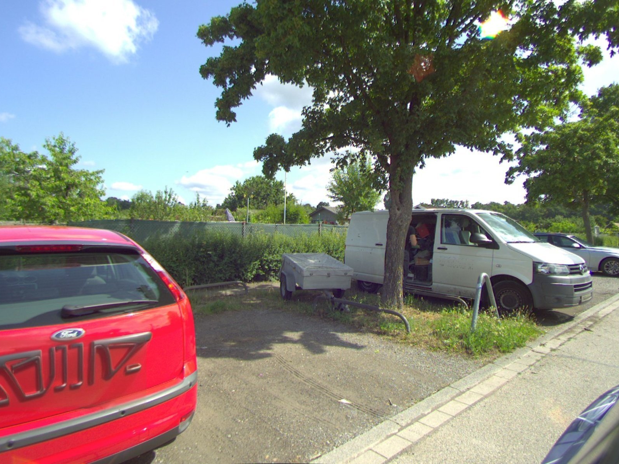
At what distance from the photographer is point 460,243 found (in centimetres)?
820

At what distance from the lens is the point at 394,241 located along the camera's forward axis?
669 cm

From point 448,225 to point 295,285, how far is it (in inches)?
131

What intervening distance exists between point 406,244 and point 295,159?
296 centimetres

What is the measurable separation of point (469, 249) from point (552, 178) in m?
10.7

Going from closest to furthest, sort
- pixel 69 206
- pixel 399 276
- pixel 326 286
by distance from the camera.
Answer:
pixel 326 286 < pixel 399 276 < pixel 69 206

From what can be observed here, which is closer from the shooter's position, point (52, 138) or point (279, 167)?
point (279, 167)

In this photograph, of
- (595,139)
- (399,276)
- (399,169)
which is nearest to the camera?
(399,169)

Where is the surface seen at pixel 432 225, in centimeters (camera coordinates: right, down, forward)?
(280, -14, 899)

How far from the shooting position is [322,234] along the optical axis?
13035 millimetres

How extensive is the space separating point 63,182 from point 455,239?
12.1 metres

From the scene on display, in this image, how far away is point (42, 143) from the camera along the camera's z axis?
11.4 meters

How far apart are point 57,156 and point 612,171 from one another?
19.9 m

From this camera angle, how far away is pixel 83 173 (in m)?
12.8

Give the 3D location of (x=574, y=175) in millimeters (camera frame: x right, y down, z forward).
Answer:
(10263, -2120, 15711)

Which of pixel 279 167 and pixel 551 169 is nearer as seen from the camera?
pixel 279 167

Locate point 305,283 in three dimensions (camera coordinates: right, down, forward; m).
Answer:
(-0.09, 0.91, 7.06)

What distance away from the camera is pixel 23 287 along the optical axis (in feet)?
11.9

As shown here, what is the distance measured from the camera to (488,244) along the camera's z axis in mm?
7078

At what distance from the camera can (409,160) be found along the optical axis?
6459mm

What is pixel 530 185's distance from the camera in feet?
60.8

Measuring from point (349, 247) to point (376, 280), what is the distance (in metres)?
1.03
